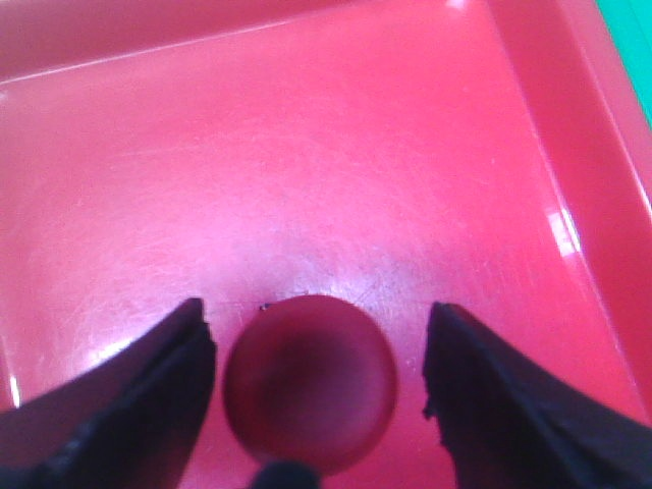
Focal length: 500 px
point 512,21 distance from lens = 214 millimeters
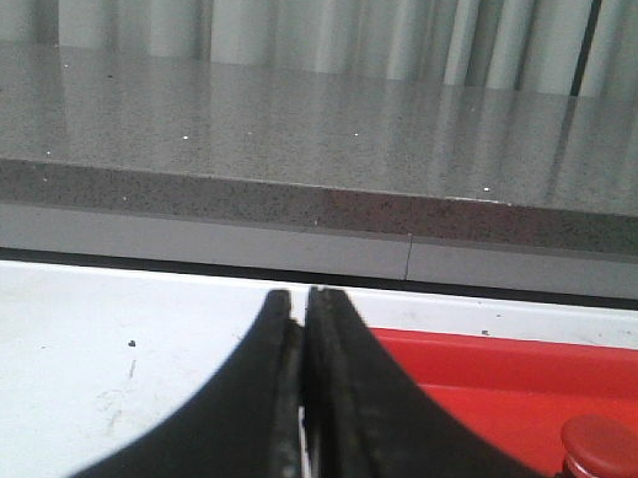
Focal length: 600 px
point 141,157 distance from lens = 547 millimeters
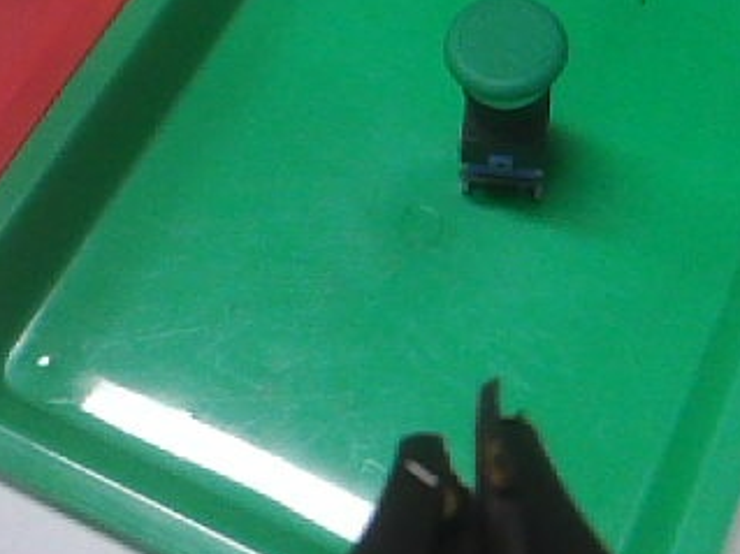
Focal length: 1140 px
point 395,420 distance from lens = 375 millimeters
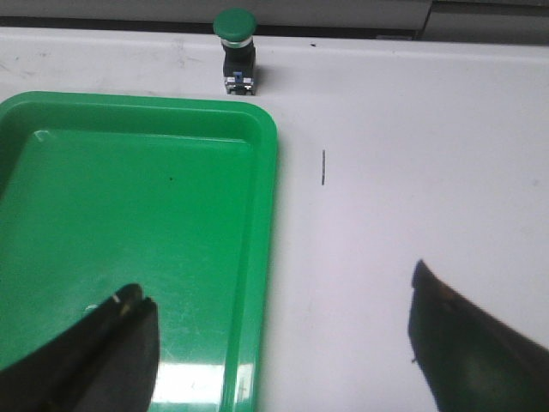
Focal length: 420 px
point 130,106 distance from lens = 382 millimeters
